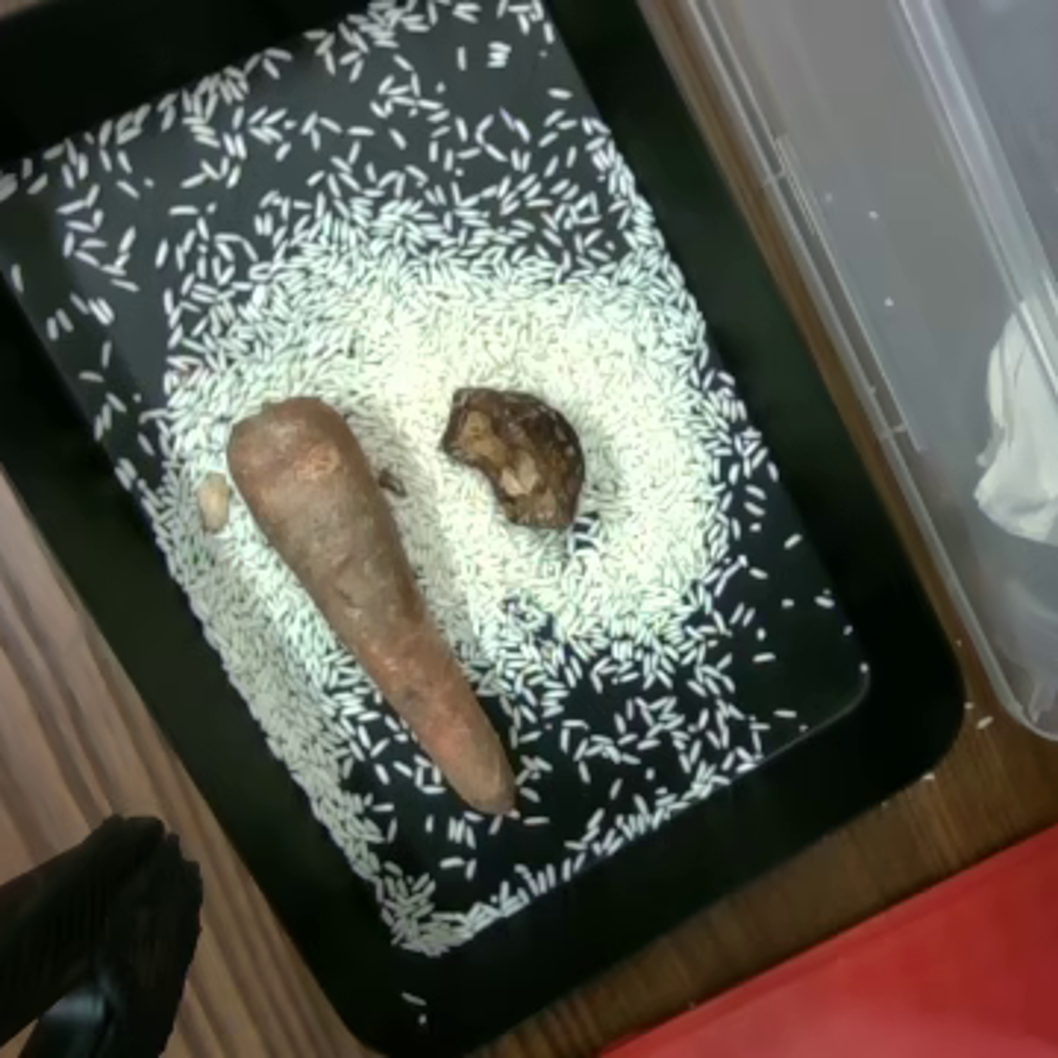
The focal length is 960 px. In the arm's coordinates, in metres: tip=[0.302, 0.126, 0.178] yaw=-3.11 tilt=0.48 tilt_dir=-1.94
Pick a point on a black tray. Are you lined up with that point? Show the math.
Black tray: at (13, 86)
Going straight down, the gripper lands at: (520, 634)
Gap right in the picture ≈ -0.125 m
Gap up in the picture ≈ 0.138 m
Picture right, in the arm's axes = (cos(yaw), sin(yaw)) = (cos(-3.11), sin(-3.11)) = (-1.000, -0.032)
Picture up, in the arm's axes = (-sin(yaw), cos(yaw)) = (0.032, -1.000)
Move = gap right · picture right + gap up · picture up = -0.125 · (-1.000, -0.032) + 0.138 · (0.032, -1.000) = (0.129, -0.134) m
New position = tip + move = (0.302, 0.126) + (0.129, -0.134) = (0.431, -0.008) m
Distance to move = √(0.129² + (-0.134)²) = 0.186 m
Lined up (within 0.02 m)? 0.186 ≥ 0.02, so no
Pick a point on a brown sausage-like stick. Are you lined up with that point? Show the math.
Brown sausage-like stick: at (301, 465)
Going straight down, the gripper lands at: (520, 634)
Gap right in the picture ≈ -0.056 m
Gap up in the picture ≈ 0.046 m
Picture right, in the arm's axes = (cos(yaw), sin(yaw)) = (cos(-3.11), sin(-3.11)) = (-1.000, -0.032)
Picture up, in the arm's axes = (-sin(yaw), cos(yaw)) = (0.032, -1.000)
Move = gap right · picture right + gap up · picture up = -0.056 · (-1.000, -0.032) + 0.046 · (0.032, -1.000) = (0.057, -0.044) m
New position = tip + move = (0.302, 0.126) + (0.057, -0.044) = (0.359, 0.082) m
Distance to move = √(0.057² + (-0.044)²) = 0.072 m
Lined up (within 0.02 m)? 0.072 ≥ 0.02, so no
